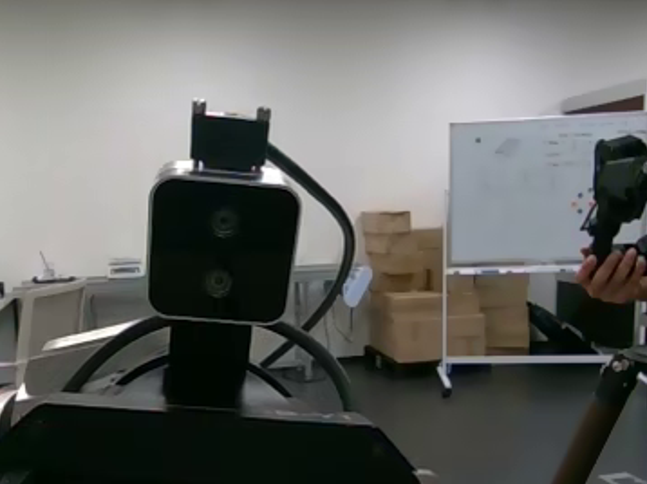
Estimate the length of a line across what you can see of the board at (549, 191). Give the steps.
True size ≈ 90.1 cm
Opposite edges: (547, 118), (552, 262)
Size in the image = √((552 − 547)² + (262 − 118)²) = 144 px
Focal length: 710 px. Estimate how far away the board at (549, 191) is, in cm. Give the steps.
Depth = focal length × true size / size in the image = 710 × 90.1 / 144 = 444.2 cm
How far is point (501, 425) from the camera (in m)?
3.965
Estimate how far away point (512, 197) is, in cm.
452.2
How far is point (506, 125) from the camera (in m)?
4.448
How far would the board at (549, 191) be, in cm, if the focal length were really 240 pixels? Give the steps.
Depth = focal length × true size / size in the image = 240 × 90.1 / 144 = 150.2 cm
